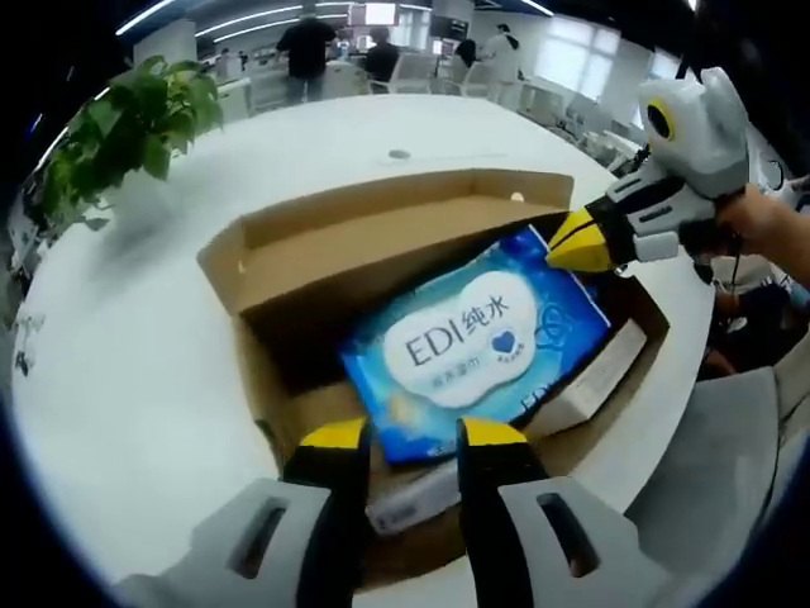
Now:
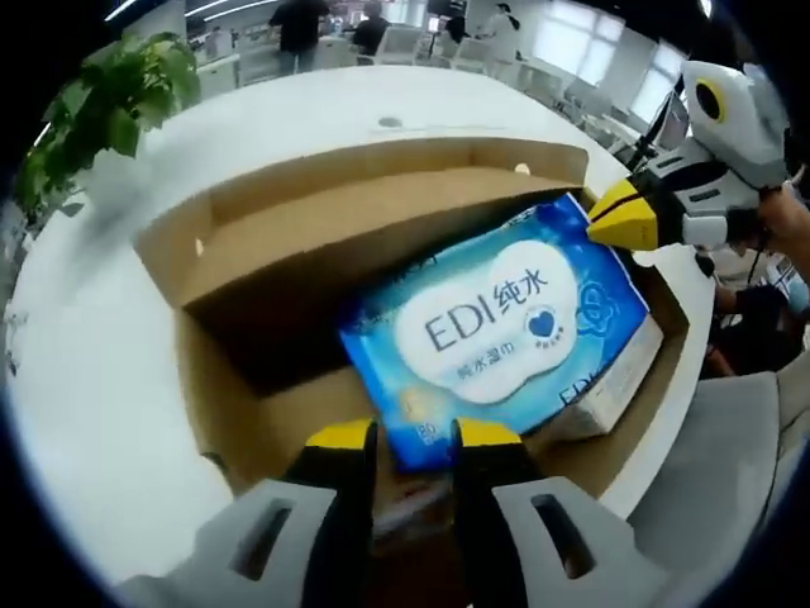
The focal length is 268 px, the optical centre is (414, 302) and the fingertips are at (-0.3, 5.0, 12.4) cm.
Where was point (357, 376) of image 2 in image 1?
[353, 387]
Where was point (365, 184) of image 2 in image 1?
[378, 215]
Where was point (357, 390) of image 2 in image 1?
[353, 397]
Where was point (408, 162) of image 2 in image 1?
[414, 195]
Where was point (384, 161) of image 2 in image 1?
[392, 195]
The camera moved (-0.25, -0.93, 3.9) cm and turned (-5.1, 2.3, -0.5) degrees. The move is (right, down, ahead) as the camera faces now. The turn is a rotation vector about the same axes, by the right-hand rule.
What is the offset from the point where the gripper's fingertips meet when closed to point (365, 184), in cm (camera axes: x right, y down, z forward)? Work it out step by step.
Same point in image 1: (378, 215)
Lens distortion: small
Corrected for the turn = (378, 215) rotated by (5.1, -2.3, 0.5) degrees = (366, 187)
Shift in y = 187 − 184 = 3 px, too small to triangulate
Estimated depth ≈ 23.8 cm
Right of the camera ≈ -4.8 cm
Down from the camera ≈ -11.4 cm
Offset = (right, down, depth) − fingertips = (-4.8, -11.4, 23.8) − (-0.3, 5.0, 12.4) = (-4.5, -16.4, 11.4) cm
Would closing now pinch that exact spot? no
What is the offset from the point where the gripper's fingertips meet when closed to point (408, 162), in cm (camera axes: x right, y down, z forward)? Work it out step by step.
Same point in image 1: (414, 195)
Lens distortion: small
Corrected for the turn = (414, 195) rotated by (5.1, -2.3, 0.5) degrees = (404, 166)
Shift in x = 404 − 408 = -4 px, too small to triangulate
Estimated depth ≈ 25.6 cm
Right of the camera ≈ -0.7 cm
Down from the camera ≈ -14.7 cm
Offset = (right, down, depth) − fingertips = (-0.7, -14.7, 25.6) − (-0.3, 5.0, 12.4) = (-0.4, -19.7, 13.2) cm
Would closing now pinch that exact spot? no
